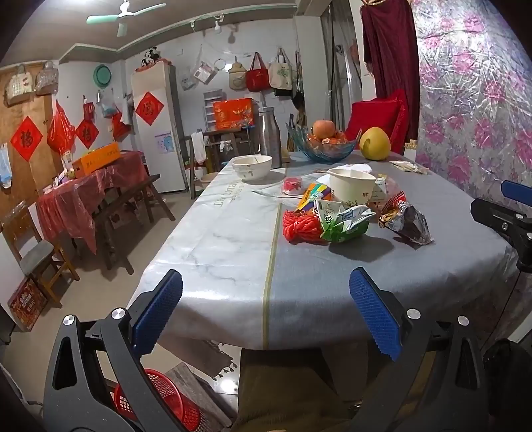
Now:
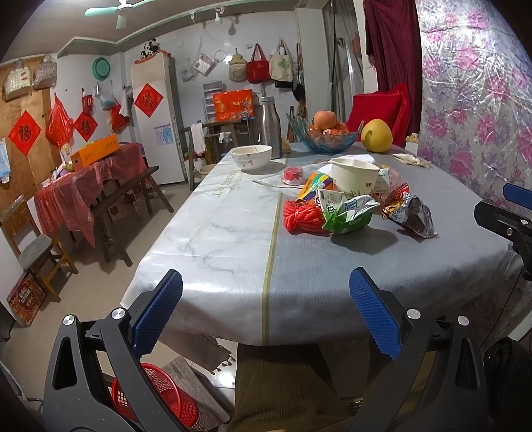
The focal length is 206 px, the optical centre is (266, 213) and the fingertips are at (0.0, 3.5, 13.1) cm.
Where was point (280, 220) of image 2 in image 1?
[280, 230]
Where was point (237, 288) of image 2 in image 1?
[239, 296]
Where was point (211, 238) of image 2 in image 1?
[213, 248]
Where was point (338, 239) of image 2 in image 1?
[336, 248]
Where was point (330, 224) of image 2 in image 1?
[328, 234]
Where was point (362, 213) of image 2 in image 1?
[359, 223]
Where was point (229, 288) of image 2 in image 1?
[231, 296]
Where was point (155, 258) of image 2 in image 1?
[158, 267]
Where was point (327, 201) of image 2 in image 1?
[325, 211]
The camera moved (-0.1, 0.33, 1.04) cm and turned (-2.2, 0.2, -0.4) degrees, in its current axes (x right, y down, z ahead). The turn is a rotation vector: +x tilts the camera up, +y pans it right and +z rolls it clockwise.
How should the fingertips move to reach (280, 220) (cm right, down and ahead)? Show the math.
Same point in image 1: (280, 230)
Lens distortion: small
With the camera's turn undone = (280, 230) rotated by (2.2, -0.2, 0.4) degrees = (279, 222)
Parallax in y = 222 - 220 = 2 px, too small to triangulate
Depth ~ 30.9 cm
Right of the camera = (x - centre x) * depth / focal length = (280 - 266) * 30.9 / 206 = 2.1 cm
Down from the camera = (y - centre y) * depth / focal length = (220 - 213) * 30.9 / 206 = 1.0 cm
Offset = (right, down, depth) - fingertips = (2.1, 1.0, 30.9) - (0.0, 3.5, 13.1) = (2.1, -2.5, 17.8) cm
Between the fingers? no
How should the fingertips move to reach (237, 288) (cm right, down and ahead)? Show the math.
Same point in image 1: (239, 296)
Lens distortion: small
With the camera's turn undone = (239, 296) rotated by (2.2, -0.2, 0.4) degrees = (238, 287)
Parallax in x = 238 - 237 = 1 px, too small to triangulate
Depth ~ 20.8 cm
Right of the camera ~ -3.1 cm
Down from the camera ~ 8.0 cm
Offset = (right, down, depth) - fingertips = (-3.1, 8.0, 20.8) - (0.0, 3.5, 13.1) = (-3.1, 4.5, 7.7) cm
Between the fingers? no
